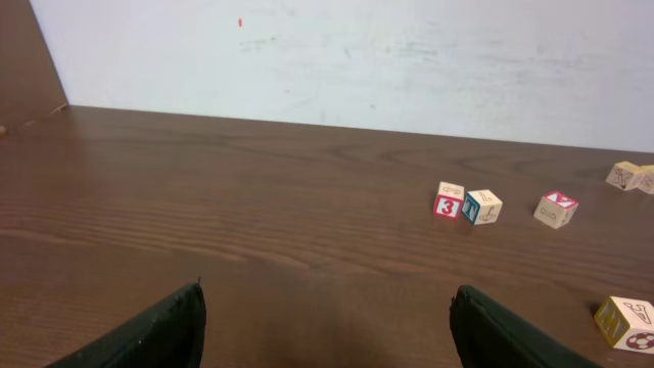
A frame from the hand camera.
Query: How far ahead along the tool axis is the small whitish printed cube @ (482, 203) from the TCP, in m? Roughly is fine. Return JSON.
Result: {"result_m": 0.25}
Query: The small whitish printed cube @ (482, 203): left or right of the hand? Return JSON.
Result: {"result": "right"}
